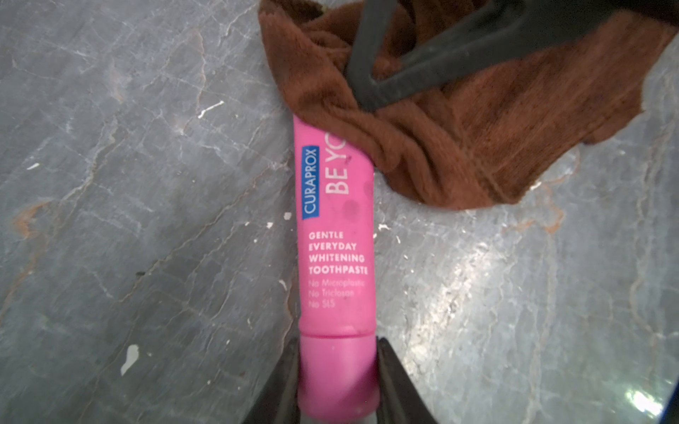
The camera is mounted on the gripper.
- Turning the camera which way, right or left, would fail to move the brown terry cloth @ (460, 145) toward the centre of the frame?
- left
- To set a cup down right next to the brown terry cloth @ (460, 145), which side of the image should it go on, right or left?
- right
